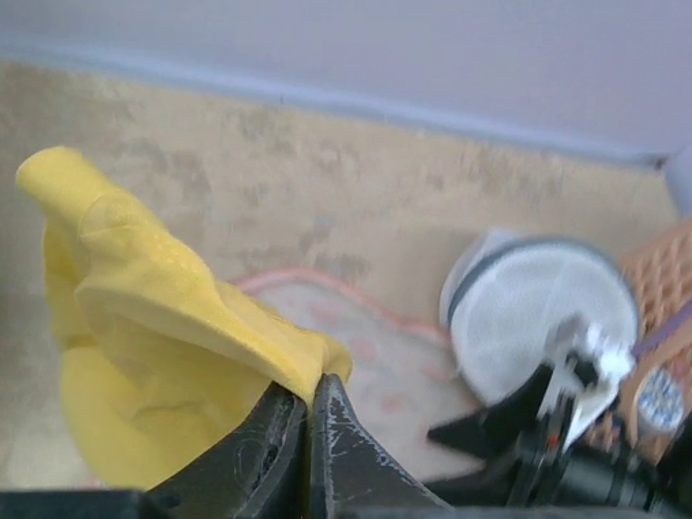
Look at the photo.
Estimate the distance from the camera to point (395, 399). I need it in centimeters. Answer in a sentence.
Answer:
Its depth is about 51.8 centimeters.
Out of point (666, 75) and point (676, 489), which one is the farther away? Answer in a sentence.
Answer:
Point (666, 75) is deeper.
What's the range from the camera to point (516, 394) (centimeters)? Answer in a sentence.
Answer:
It's 45.1 centimeters away.
